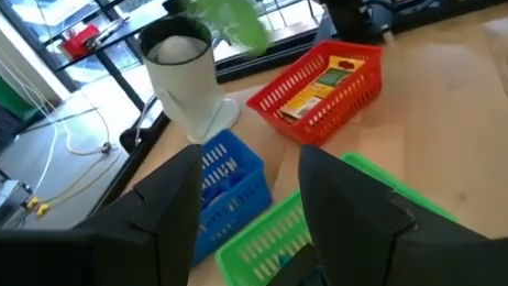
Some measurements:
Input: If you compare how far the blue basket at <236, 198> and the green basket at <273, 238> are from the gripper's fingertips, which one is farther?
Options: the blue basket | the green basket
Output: the blue basket
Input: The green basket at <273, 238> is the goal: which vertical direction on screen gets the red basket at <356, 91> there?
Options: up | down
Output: down
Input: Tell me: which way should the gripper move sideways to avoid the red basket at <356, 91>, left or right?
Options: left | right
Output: left
